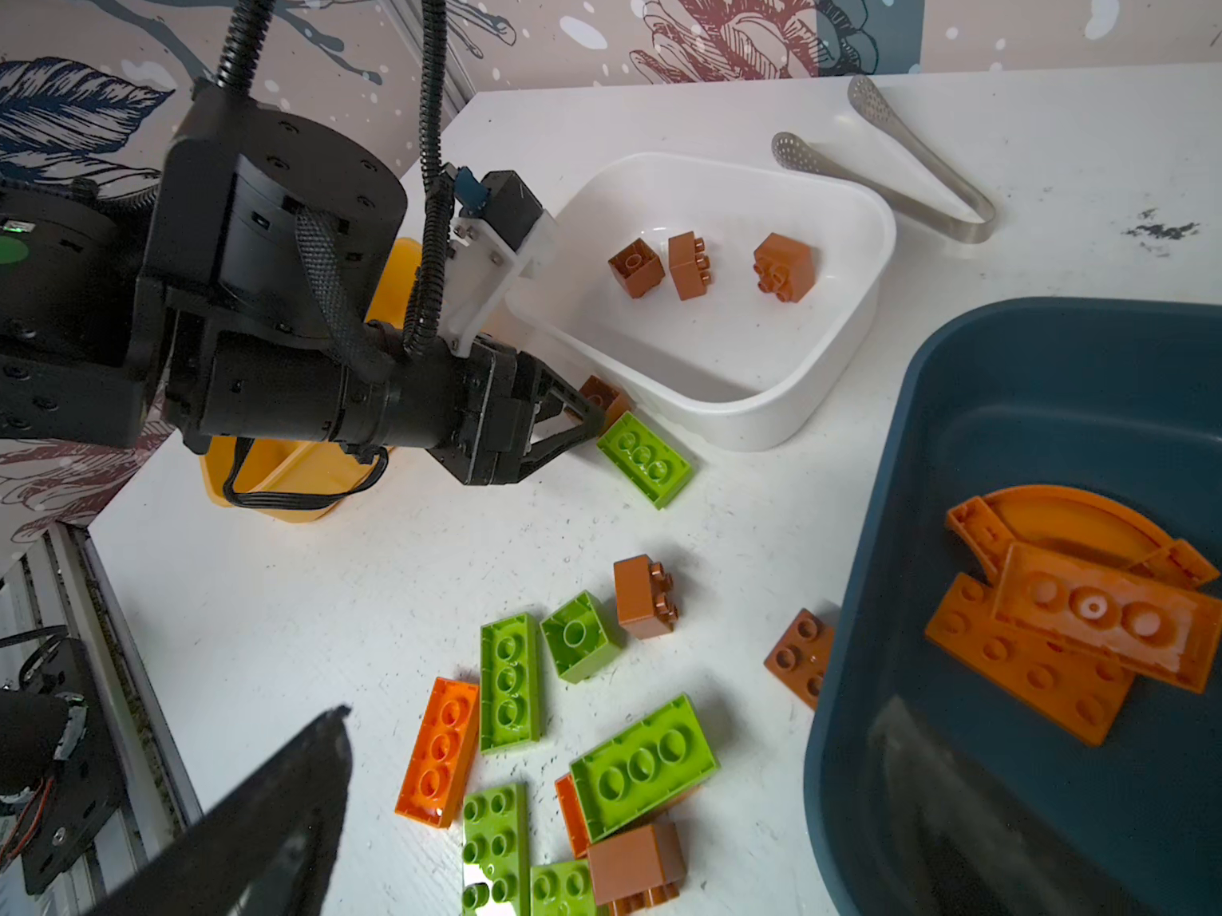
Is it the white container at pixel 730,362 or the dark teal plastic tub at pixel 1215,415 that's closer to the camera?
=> dark teal plastic tub
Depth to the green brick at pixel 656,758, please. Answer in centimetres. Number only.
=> 24.2
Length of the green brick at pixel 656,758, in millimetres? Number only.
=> 64
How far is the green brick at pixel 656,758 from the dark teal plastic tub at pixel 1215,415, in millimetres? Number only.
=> 280
